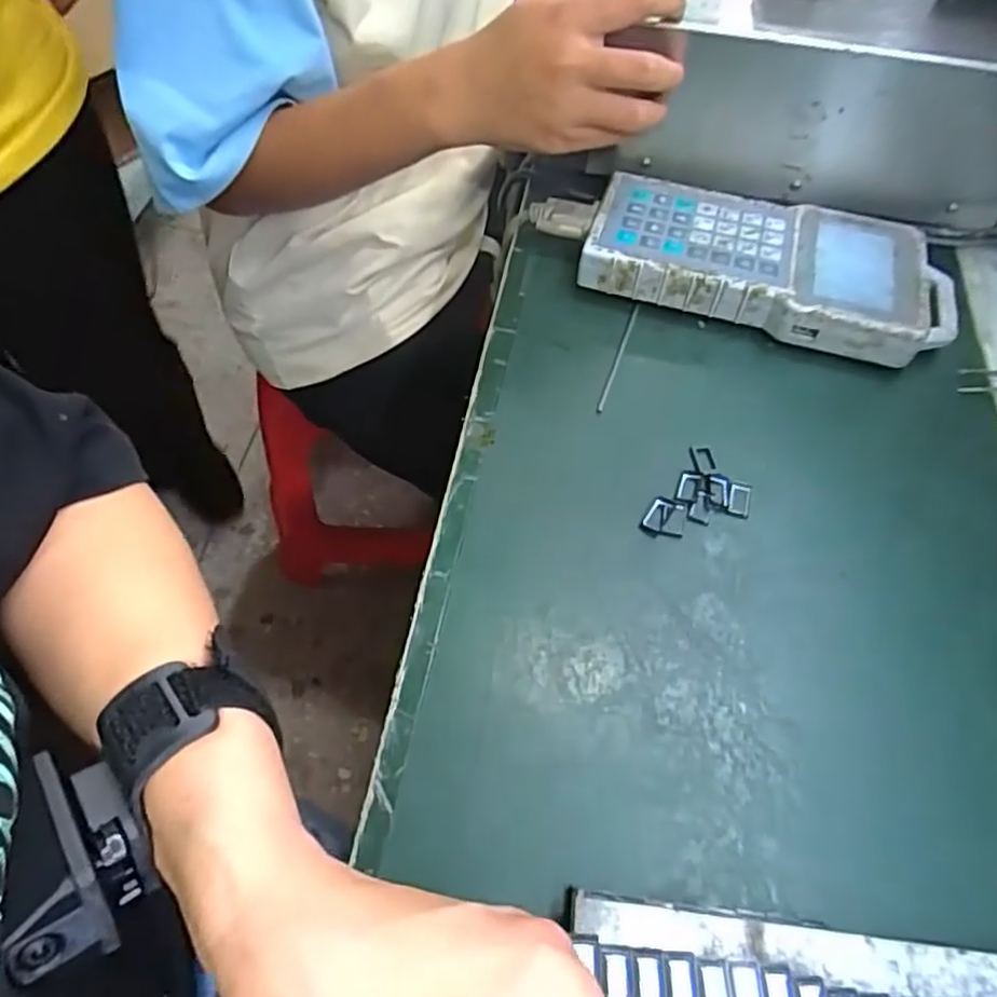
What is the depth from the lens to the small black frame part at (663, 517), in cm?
36.6
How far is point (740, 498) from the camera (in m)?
0.37
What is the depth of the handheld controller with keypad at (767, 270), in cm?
45.4
